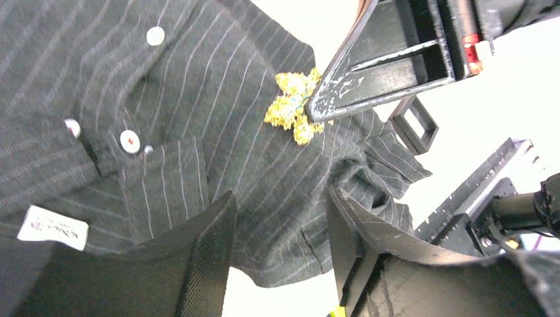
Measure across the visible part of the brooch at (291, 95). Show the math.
Actual size ≈ 4.2 cm
Edge pixels: (290, 72), (295, 140)
Apparent size = √((295 − 290)² + (140 − 72)²) = 68 px
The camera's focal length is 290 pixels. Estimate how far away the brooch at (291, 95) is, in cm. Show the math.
Distance from the camera = focal length × actual size / apparent size = 290 × 4.2 / 68 = 17.9 cm
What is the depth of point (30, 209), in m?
0.170
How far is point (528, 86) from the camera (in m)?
0.636
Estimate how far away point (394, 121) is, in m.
0.397
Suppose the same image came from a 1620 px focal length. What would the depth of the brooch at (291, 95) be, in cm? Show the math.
Distance from the camera = focal length × actual size / apparent size = 1620 × 4.2 / 68 = 100.1 cm
